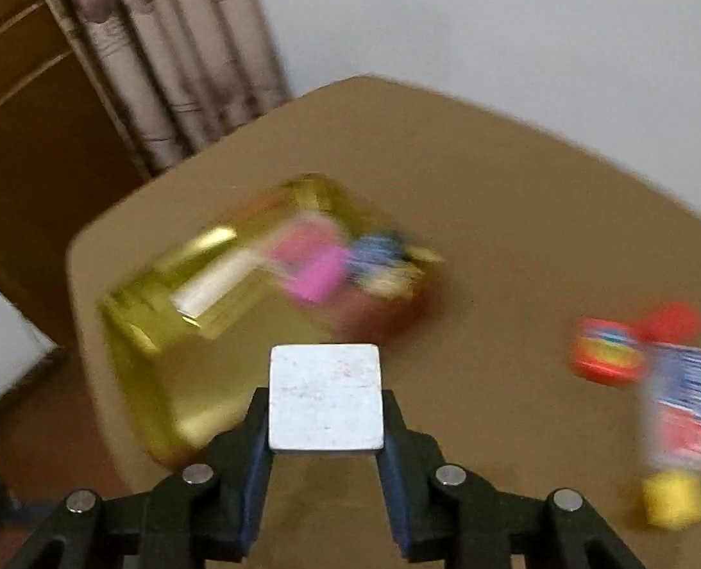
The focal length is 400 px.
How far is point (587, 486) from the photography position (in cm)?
20.9

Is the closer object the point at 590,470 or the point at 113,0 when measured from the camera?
the point at 590,470

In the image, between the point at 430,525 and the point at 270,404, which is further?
the point at 270,404

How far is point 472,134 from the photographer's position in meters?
0.481

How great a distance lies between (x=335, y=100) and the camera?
1.933 feet

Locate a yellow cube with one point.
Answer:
[673,502]

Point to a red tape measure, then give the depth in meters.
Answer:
[607, 352], 0.249 meters

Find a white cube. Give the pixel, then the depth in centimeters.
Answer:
(325, 397), 9.9 centimeters

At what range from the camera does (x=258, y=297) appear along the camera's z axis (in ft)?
1.131

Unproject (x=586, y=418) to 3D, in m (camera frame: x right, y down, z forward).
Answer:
(0.174, 0.096, 0.240)

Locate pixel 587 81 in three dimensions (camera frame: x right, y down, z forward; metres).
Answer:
(0.302, -0.256, 0.385)

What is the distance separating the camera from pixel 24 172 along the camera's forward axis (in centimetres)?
67.3

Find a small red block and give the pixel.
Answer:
(673, 322)

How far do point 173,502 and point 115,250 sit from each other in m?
0.474

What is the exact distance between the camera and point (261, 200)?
37.1 centimetres

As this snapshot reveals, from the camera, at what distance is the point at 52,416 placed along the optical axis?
99.8cm

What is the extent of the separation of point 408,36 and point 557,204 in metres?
0.388

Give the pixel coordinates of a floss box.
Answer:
(686, 402)

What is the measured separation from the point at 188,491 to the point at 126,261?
0.438 meters

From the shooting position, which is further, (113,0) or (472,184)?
(113,0)

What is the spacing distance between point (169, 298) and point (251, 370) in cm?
11.0

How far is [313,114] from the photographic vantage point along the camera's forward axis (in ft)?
1.861
